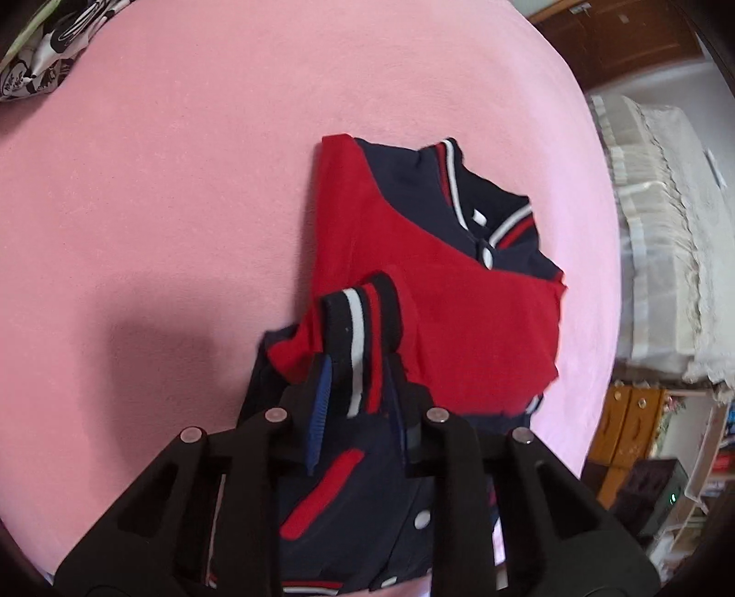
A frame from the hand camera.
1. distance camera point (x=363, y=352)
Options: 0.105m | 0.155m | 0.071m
0.155m
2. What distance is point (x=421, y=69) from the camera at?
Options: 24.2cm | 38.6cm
24.2cm
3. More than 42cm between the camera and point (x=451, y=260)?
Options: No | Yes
No
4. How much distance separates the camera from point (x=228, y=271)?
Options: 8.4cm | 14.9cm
14.9cm
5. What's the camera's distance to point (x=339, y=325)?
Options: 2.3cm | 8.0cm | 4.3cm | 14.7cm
14.7cm
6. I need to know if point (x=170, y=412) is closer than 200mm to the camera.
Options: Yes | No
Yes
